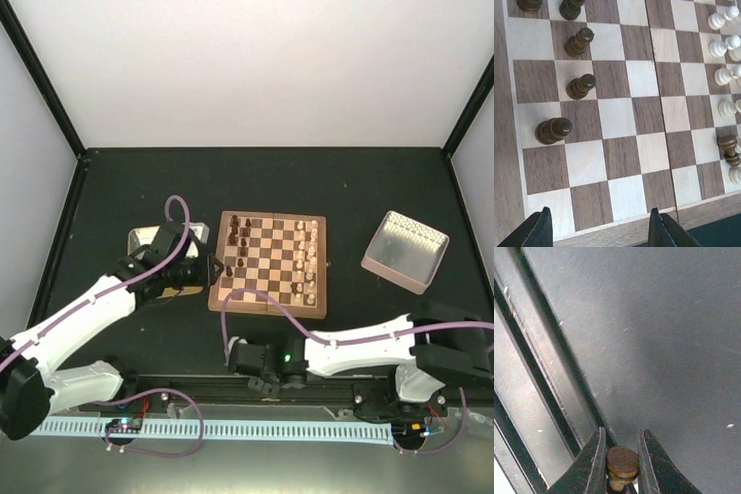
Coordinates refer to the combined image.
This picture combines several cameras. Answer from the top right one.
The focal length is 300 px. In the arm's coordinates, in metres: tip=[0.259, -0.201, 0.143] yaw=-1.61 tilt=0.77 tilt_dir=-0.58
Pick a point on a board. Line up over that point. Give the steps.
Board: at (617, 117)
Where the gripper would land: (527, 205)
Offset right in the image ≈ 0.066 m
Offset up in the image ≈ 0.065 m
Image right, in the arm's axes = (cos(yaw), sin(yaw)) = (cos(-1.61), sin(-1.61)) = (-0.039, -0.999)
Image up, in the arm's axes = (-sin(yaw), cos(yaw)) = (0.999, -0.039)
Move = offset right × image right + offset up × image up = 0.066 × (-0.039, -0.999) + 0.065 × (0.999, -0.039) = (0.062, -0.068) m
New position = tip + move = (0.259, -0.201) + (0.062, -0.068) = (0.321, -0.269) m
Length of the move = √(0.062² + (-0.068)²) = 0.092 m
Already lined up (within 0.02 m)? 0.092 ≥ 0.02, so no
